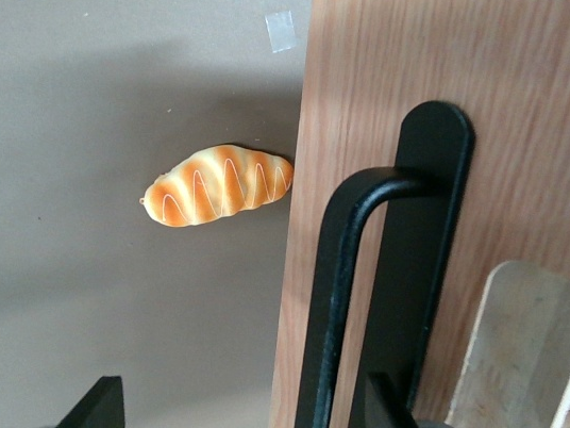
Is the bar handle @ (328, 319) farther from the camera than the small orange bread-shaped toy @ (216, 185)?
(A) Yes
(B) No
B
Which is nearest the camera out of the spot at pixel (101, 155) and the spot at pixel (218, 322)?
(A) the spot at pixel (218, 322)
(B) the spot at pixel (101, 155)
B
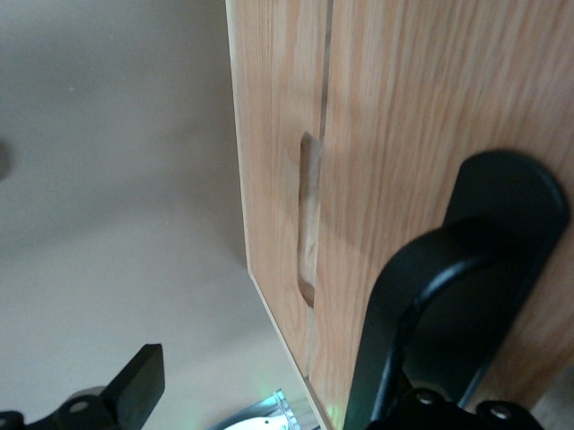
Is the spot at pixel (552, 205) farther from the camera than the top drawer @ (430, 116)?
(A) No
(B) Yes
A
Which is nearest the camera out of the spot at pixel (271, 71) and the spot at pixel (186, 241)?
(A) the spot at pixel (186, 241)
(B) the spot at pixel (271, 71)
B
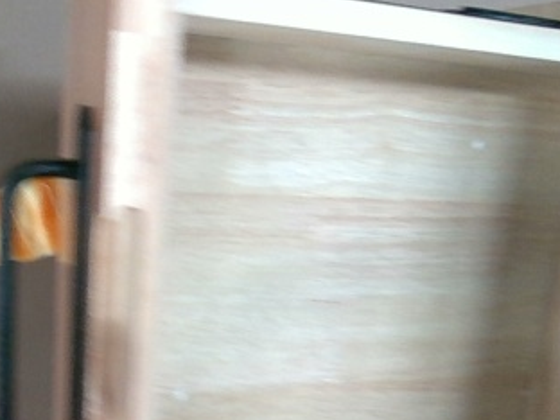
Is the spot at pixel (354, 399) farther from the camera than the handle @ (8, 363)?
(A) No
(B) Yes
B
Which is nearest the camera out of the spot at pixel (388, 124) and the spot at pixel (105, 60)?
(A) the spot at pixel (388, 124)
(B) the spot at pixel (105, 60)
B
